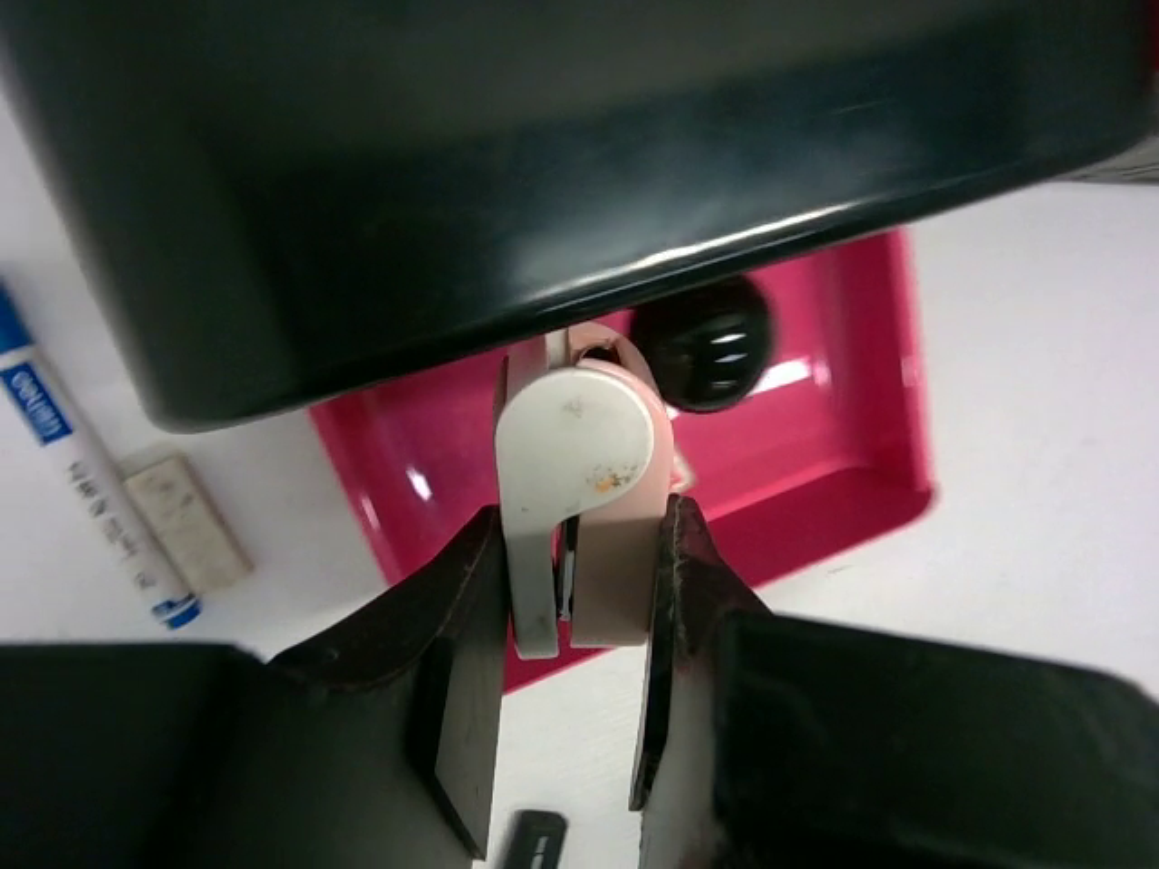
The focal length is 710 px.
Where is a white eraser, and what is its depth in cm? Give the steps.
Position in the image: (183, 516)
Opposite edges: (149, 464), (227, 585)
Span in the image = √((227 − 149)² + (585 − 464)²) = 144 px
Physical span ≈ 5.3 cm
Distance = focal length × physical span ÷ span in the image = 710 × 5.3 ÷ 144 = 26.1 cm
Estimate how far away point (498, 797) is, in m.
0.324
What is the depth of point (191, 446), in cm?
26.4
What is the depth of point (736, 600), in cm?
9.4
